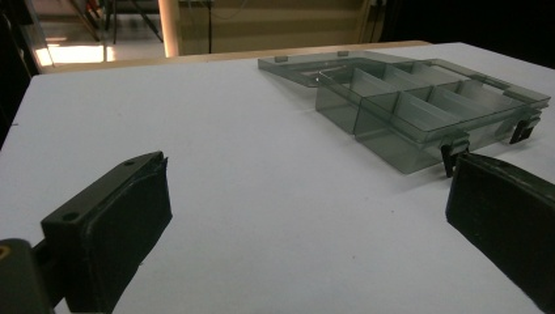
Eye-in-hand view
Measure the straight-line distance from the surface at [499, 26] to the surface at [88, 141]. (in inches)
53.6 in

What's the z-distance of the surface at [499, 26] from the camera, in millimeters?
1049 mm

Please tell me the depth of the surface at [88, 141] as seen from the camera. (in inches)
9.3 in

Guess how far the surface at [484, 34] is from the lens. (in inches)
43.3 in

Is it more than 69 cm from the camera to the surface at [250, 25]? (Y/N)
Y

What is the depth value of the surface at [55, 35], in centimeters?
236.5 cm

